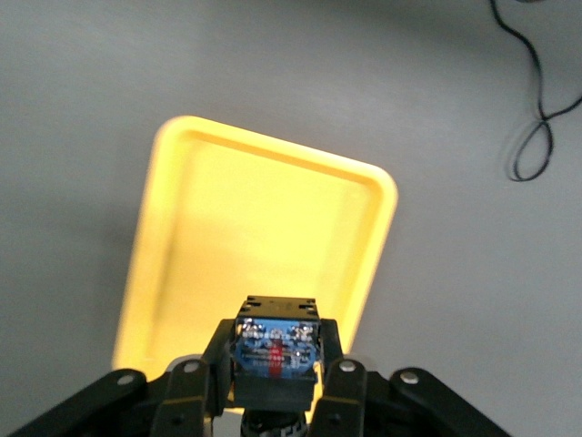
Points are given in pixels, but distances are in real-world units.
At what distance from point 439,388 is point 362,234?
319 millimetres

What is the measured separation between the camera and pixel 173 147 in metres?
0.37

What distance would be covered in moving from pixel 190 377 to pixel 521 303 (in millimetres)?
473

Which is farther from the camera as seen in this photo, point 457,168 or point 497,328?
point 497,328

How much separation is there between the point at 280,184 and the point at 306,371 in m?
0.29

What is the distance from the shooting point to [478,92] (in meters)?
0.40

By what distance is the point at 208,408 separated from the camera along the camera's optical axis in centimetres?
10.6

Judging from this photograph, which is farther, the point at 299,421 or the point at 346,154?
the point at 346,154

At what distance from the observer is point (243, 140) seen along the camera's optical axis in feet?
1.22

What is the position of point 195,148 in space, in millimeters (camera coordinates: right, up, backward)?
(-110, 80, -397)

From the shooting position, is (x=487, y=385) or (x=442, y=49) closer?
(x=442, y=49)

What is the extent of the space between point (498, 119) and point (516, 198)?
0.10 metres

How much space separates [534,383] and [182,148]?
1.791 feet

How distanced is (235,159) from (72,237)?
0.22 m

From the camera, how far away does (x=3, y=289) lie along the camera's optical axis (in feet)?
1.38

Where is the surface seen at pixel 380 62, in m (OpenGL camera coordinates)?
(0.097, 0.175, -0.389)

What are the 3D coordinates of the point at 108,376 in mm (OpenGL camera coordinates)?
(-58, -49, -110)

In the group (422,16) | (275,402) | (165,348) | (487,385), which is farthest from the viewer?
(487,385)

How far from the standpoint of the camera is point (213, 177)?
1.325 ft

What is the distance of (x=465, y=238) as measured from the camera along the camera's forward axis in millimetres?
430

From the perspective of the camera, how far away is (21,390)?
17.56 inches

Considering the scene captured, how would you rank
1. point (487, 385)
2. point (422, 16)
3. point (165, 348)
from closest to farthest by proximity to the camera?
point (422, 16)
point (165, 348)
point (487, 385)

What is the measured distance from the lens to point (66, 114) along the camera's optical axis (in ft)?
1.27
